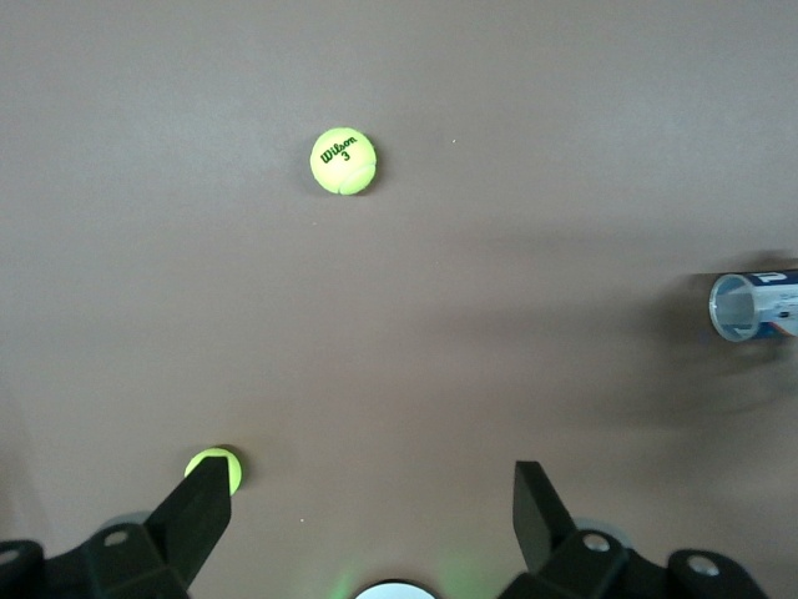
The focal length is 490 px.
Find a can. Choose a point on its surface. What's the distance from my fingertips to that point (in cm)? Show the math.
Where the fingertips would meet: at (372, 487), depth ≈ 16.4 cm
Can: at (752, 305), depth ≈ 53.4 cm
Ahead = object depth - fingertip depth = 53.4 - 16.4 = 37.0 cm
Right of the fingertips ≈ 40.0 cm
Down from the fingertips ≈ -6.2 cm
Distance = sqrt(ahead^2 + right^2 + down^2) = sqrt(37.0^2 + 40.0^2 + (-6.2)^2) = 54.8 cm
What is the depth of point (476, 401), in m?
0.61
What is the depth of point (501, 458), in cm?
63.3
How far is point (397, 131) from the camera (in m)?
0.54
